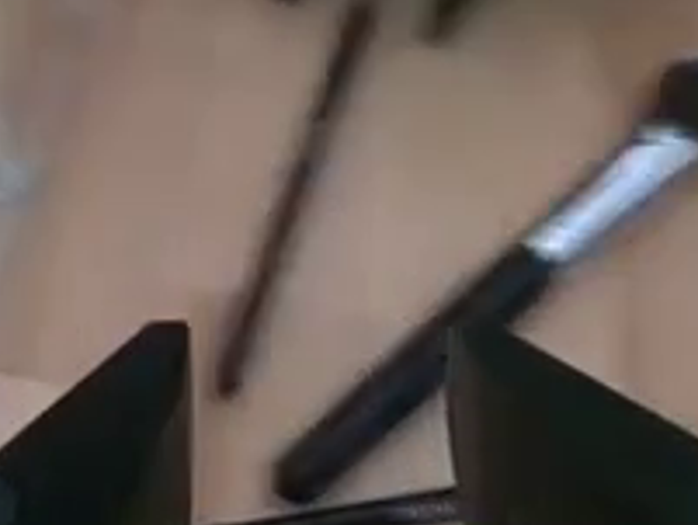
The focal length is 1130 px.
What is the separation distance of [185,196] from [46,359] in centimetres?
4.7

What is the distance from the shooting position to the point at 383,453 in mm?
209

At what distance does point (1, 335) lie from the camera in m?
0.217

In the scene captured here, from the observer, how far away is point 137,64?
10.14 inches

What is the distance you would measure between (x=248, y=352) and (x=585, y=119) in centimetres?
9.4

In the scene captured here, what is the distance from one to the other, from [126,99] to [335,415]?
0.303ft

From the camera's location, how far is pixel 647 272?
9.19 inches

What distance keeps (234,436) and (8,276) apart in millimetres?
58

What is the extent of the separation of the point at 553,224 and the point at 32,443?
166 mm

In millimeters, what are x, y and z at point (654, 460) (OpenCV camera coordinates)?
(20, 13, 78)

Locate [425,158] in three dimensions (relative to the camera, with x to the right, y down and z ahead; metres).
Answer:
(0.016, -0.023, 0.246)

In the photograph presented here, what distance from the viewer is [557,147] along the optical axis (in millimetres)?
250

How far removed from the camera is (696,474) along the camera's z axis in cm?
7.6

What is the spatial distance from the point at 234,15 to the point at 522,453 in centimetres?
19.8

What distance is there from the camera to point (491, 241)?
235 mm

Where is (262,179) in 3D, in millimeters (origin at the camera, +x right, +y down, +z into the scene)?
(-19, -18, 241)

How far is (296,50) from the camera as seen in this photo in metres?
0.262

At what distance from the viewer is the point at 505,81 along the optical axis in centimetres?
25.9
